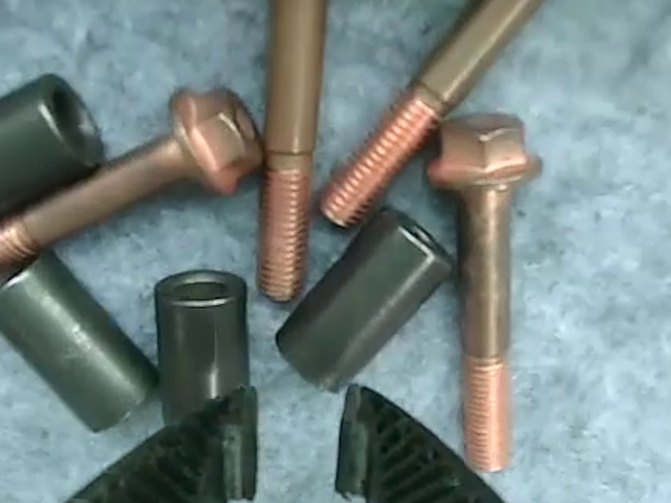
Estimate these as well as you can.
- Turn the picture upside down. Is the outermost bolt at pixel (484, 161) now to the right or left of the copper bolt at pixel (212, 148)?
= left
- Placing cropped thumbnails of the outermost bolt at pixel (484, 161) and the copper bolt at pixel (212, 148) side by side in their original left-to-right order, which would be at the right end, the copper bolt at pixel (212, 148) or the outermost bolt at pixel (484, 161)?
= the outermost bolt
